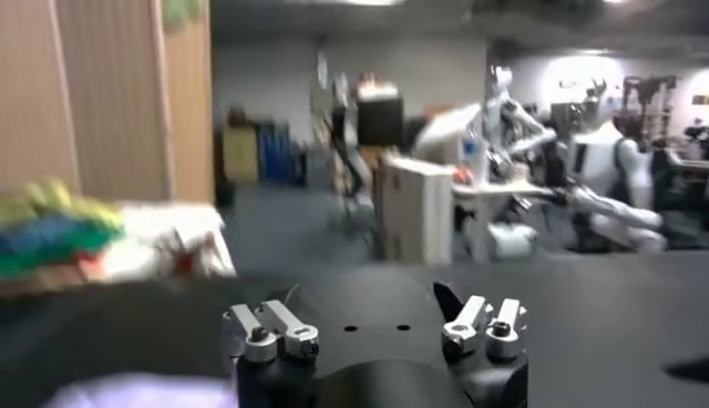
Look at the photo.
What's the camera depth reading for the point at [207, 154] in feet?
The depth is 8.0 ft.
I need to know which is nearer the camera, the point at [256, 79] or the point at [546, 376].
The closer one is the point at [546, 376].
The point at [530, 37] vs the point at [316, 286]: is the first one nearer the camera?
no
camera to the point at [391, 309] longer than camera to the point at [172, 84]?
no
